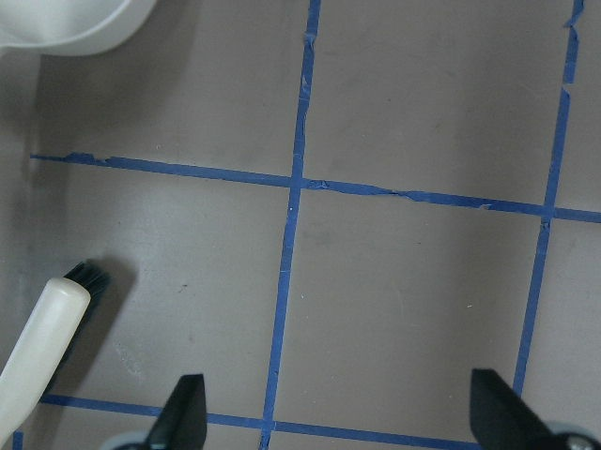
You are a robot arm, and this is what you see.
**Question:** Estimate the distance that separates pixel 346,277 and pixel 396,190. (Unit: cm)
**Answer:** About 9.4 cm.

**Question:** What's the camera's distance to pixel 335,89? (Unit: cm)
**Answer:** About 40.0 cm.

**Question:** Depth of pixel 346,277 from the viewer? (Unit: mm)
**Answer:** About 416 mm.

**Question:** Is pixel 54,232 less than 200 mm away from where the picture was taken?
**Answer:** No.

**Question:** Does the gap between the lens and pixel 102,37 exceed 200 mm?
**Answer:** Yes.

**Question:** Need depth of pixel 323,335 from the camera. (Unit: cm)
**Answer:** About 42.1 cm.

